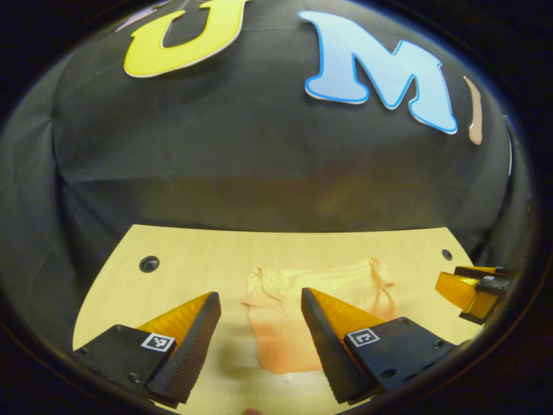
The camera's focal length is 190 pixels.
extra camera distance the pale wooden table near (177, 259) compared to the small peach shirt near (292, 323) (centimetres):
7.3
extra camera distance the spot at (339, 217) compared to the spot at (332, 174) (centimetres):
5.8
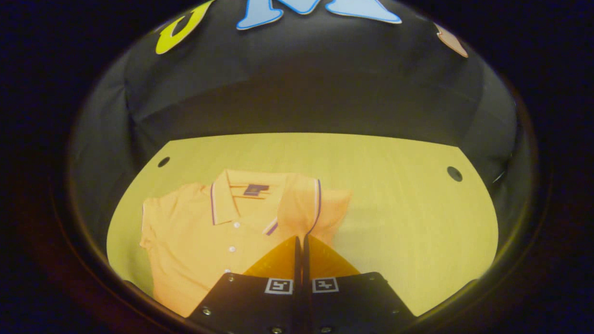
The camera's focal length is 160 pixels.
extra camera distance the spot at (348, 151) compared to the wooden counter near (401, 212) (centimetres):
14.9
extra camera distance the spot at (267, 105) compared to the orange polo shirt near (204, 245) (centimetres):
18.8
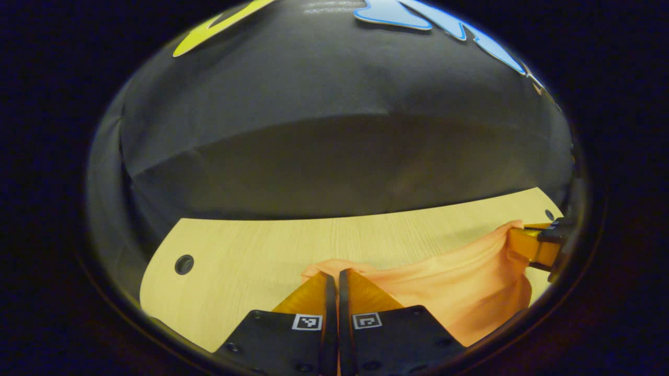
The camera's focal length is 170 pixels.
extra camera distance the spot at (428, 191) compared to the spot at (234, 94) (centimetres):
12.5
